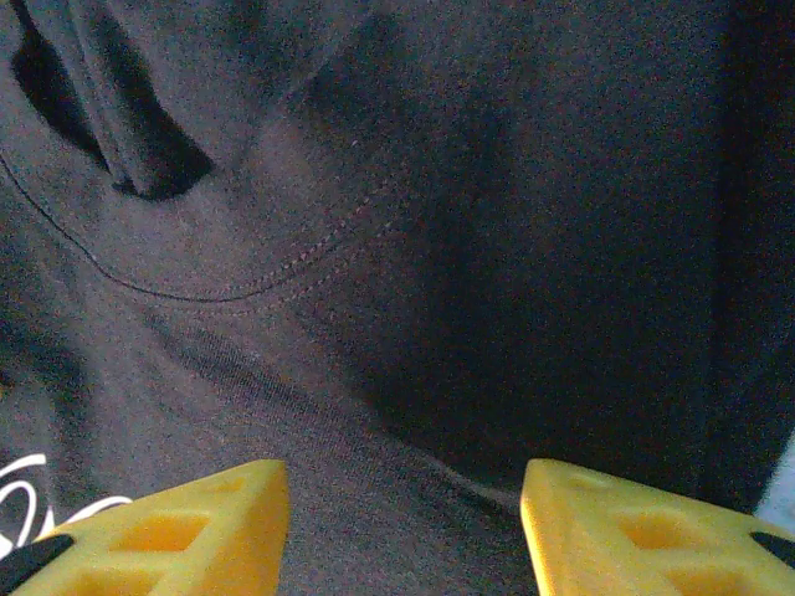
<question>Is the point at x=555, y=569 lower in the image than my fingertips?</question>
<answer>Yes.</answer>
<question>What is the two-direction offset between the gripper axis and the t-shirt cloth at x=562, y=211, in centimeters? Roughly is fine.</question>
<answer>It's 3 cm to the right and 5 cm up.</answer>
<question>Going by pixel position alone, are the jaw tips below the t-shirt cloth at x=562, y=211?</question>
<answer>Yes.</answer>
